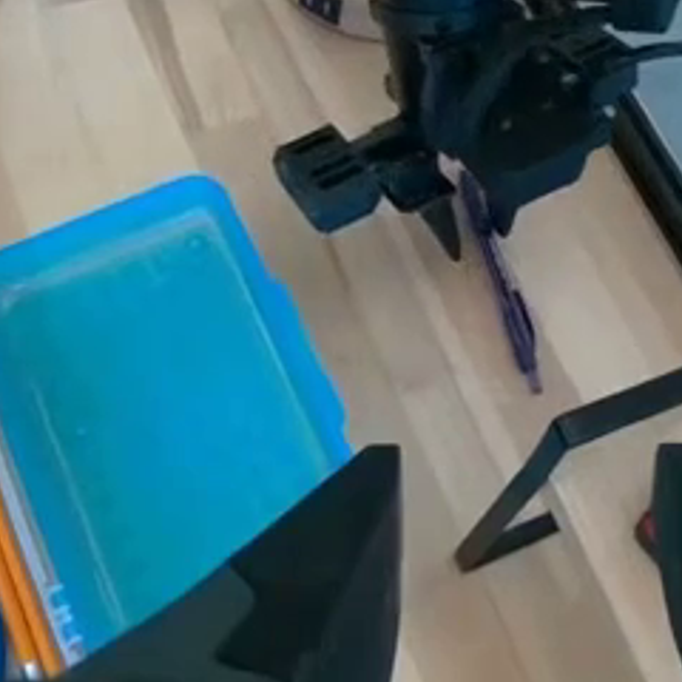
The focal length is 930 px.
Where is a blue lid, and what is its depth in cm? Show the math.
Pixel: (166, 407)
Opposite edges: (14, 463), (309, 343)
Apparent size = √((309 − 14)² + (463 − 343)²) = 318 px
Real size ≈ 14.4 cm
Depth = focal length × real size ÷ apparent size = 930 × 14.4 ÷ 318 = 42.1 cm
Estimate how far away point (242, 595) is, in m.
0.070
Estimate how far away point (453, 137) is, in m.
0.400
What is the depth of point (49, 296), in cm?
45.0
